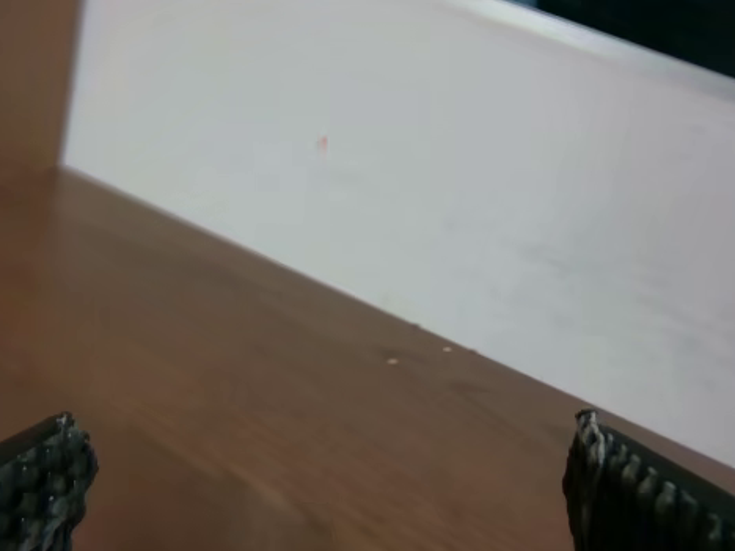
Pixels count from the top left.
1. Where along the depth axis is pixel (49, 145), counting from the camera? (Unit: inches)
About 25.5 inches.
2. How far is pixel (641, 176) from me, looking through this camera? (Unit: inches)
About 21.5 inches.
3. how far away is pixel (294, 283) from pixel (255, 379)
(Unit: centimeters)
About 21.1 centimeters.
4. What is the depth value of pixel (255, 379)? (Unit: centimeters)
About 42.9 centimeters.
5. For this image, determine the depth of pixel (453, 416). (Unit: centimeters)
About 49.3 centimeters.
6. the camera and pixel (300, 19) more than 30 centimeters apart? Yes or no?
Yes.
